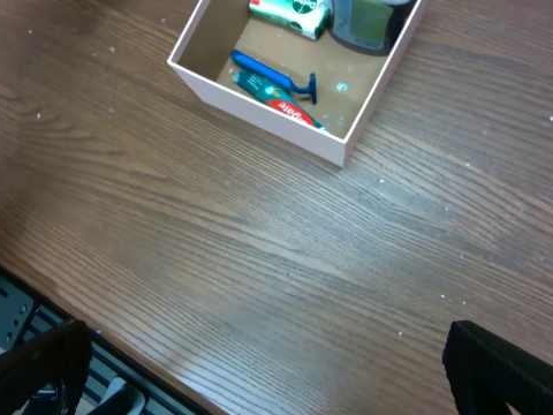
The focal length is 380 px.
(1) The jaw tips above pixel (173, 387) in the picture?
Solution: Yes.
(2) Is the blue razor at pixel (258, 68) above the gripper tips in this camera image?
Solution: Yes.
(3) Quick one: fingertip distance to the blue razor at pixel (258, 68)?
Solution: 37.5 centimetres.
